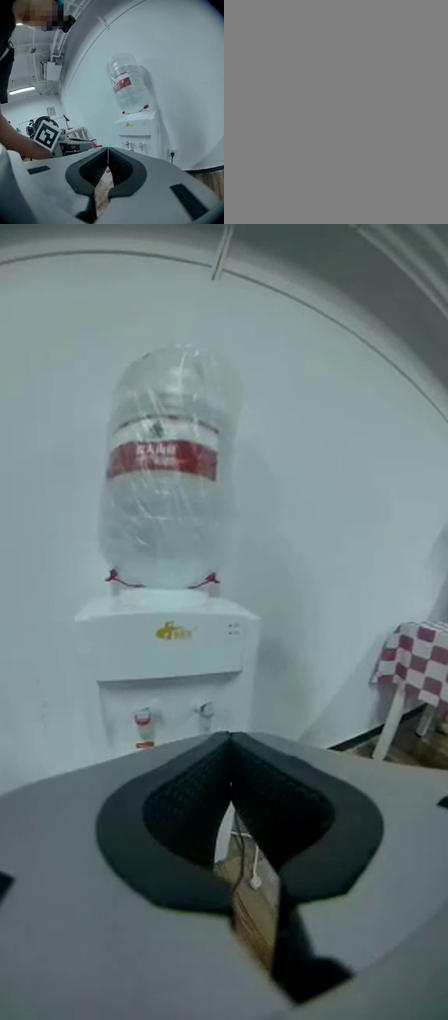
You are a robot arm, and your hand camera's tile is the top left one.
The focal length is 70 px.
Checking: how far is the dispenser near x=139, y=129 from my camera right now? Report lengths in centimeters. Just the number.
37.3

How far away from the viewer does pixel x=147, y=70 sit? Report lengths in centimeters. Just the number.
48.7

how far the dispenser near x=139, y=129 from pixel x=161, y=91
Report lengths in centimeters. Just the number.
37.4

